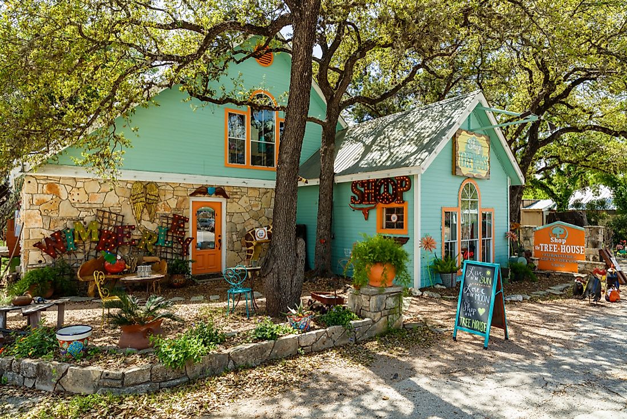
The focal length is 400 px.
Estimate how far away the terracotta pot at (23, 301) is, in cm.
612.1
